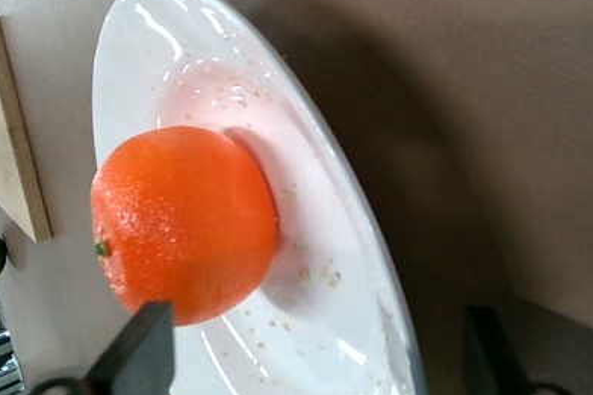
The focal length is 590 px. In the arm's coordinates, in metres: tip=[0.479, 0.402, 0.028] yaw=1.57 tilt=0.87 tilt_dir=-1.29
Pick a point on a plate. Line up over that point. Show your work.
Plate: pixel (301, 382)
Spot straight below the gripper: (411, 275)
Error right in the image ~ -0.055 m
Error up in the image ~ -0.077 m
Image right, in the arm's axes = (cos(yaw), sin(yaw)) = (cos(1.57), sin(1.57)) = (0.001, 1.000)
Image up, in the arm's axes = (-sin(yaw), cos(yaw)) = (-1.000, 0.001)
Move = error right * image right + error up * image up = -0.055 * (0.001, 1.000) + (-0.077) * (-1.000, 0.001) = (0.077, -0.055) m
Target = tip + move = (0.479, 0.402) + (0.077, -0.055) = (0.556, 0.347) m
Distance to move = sqrt(0.077**2 + (-0.055)**2) = 0.095 m
Lined up before moving (within 0.02 m)? 0.095 >= 0.02, so no
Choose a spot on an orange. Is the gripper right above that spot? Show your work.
Orange: pixel (183, 209)
Spot straight below the gripper: (411, 275)
Error right in the image ~ -0.063 m
Error up in the image ~ 0.015 m
Image right, in the arm's axes = (cos(yaw), sin(yaw)) = (cos(1.57), sin(1.57)) = (0.001, 1.000)
Image up, in the arm's axes = (-sin(yaw), cos(yaw)) = (-1.000, 0.001)
Move = error right * image right + error up * image up = -0.063 * (0.001, 1.000) + 0.015 * (-1.000, 0.001) = (-0.015, -0.063) m
Target = tip + move = (0.479, 0.402) + (-0.015, -0.063) = (0.464, 0.339) m
Distance to move = sqrt((-0.015)**2 + (-0.063)**2) = 0.065 m
Lined up (within 0.02 m)? 0.065 >= 0.02, so no
